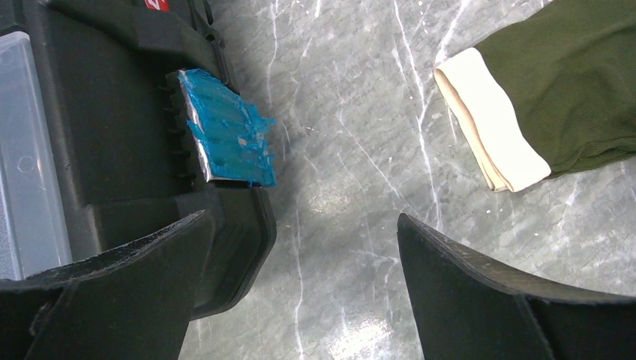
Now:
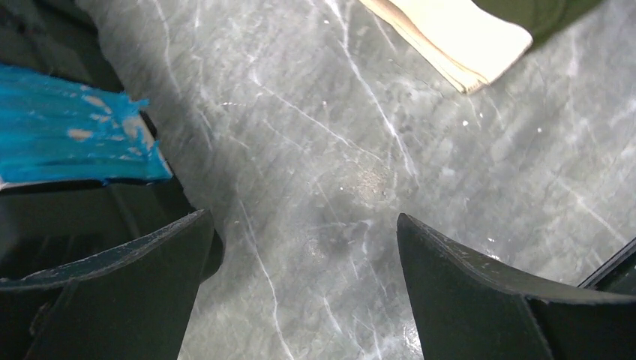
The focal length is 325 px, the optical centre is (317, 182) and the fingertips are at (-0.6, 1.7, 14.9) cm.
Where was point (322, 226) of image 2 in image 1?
[359, 251]
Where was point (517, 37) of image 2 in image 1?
[541, 167]
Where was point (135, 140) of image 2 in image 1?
[261, 150]
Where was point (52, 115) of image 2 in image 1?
[230, 122]
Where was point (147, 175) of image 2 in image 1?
[265, 181]
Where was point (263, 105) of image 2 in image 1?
[340, 141]
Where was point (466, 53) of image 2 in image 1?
[506, 164]
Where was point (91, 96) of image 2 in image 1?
[244, 108]
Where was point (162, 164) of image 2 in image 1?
[272, 173]
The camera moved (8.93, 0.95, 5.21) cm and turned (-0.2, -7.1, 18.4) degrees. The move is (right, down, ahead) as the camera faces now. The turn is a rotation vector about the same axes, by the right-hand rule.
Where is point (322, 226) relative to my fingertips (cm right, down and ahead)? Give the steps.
Same point in image 1: (359, 251)
Lens distortion: small
With the camera's turn undone = (359, 251) rotated by (0.2, 7.1, -18.4) degrees = (420, 228)
Disparity in x = 420 - 322 = 98 px
Pixels from centre = 420 - 317 = 103 px
Depth = (focal length * move right - pixels from centre * move ahead) / disparity = (325 * 8.93 - 103 * 5.21) / 98 = (2902.25 - 536.63) / 98 = 2365.62 / 98 = 24.1 cm
Right of the camera = (x - centre x) * depth / focal length = (322 - 317) * 24.1 / 325 = 0.4 cm
Down from the camera = (y - centre y) * depth / focal length = (226 - 182) * 24.1 / 325 = 3.3 cm
From the fingertips = (right, down, depth) - fingertips = (0.4, 3.3, 24.1) - (-0.6, 1.7, 14.9) = (1.0, 1.6, 9.2) cm
Between the fingers? no
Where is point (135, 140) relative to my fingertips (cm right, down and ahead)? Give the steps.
Same point in image 1: (261, 150)
Lens distortion: small
With the camera's turn undone = (261, 150) rotated by (0.2, 7.1, -18.4) degrees = (294, 162)
Disparity in x = 294 - 135 = 159 px
Pixels from centre = 294 - 317 = -23 px
Depth = (focal length * move right - pixels from centre * move ahead) / disparity = (325 * 8.93 - (-23) * 5.21) / 159 = (2902.25 - (-119.83)) / 159 = 3022.08 / 159 = 19.0 cm
Right of the camera = (x - centre x) * depth / focal length = (135 - 317) * 19.0 / 325 = -10.6 cm
Down from the camera = (y - centre y) * depth / focal length = (140 - 182) * 19.0 / 325 = -2.5 cm
From the fingertips = (right, down, depth) - fingertips = (-10.6, -2.5, 19.0) - (-0.6, 1.7, 14.9) = (-10.0, -4.2, 4.1) cm
Between the fingers? no
